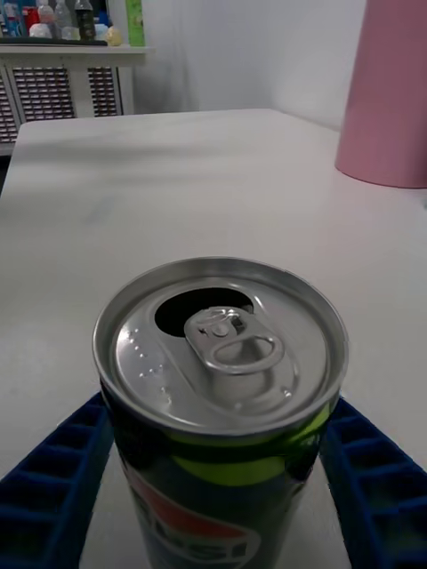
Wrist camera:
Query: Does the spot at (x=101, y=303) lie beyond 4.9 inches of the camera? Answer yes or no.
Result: Yes.
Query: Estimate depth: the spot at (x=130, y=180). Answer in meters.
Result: That's 0.444 meters.
